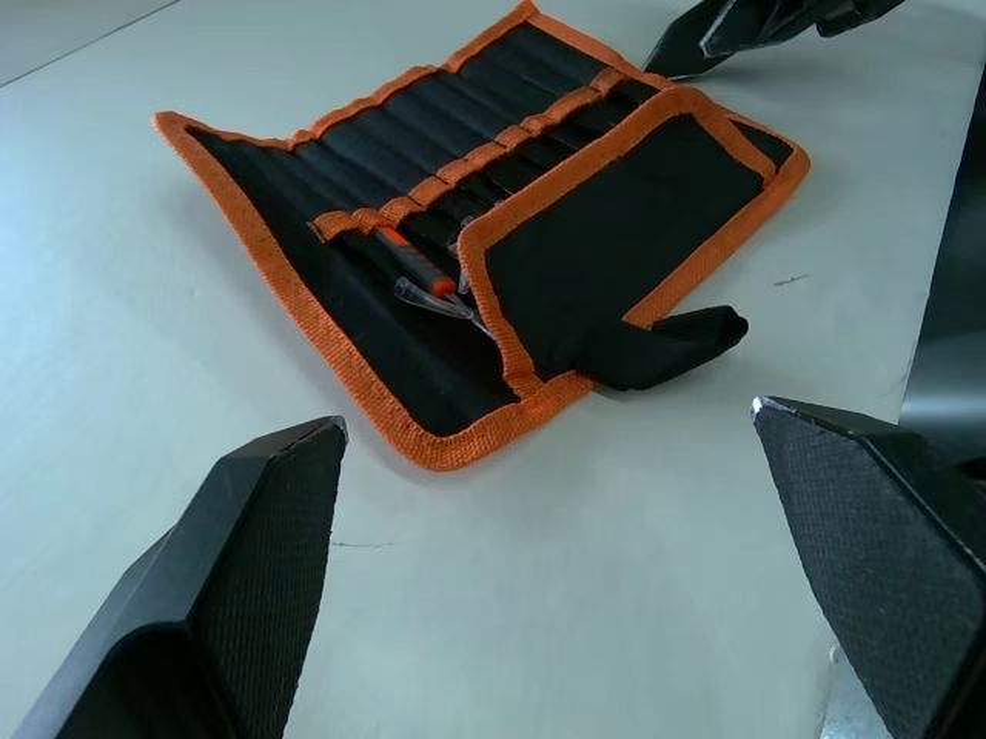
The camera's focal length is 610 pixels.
the short strap depth (centimetres)	18.3
the short strap long side (centimetres)	5.1
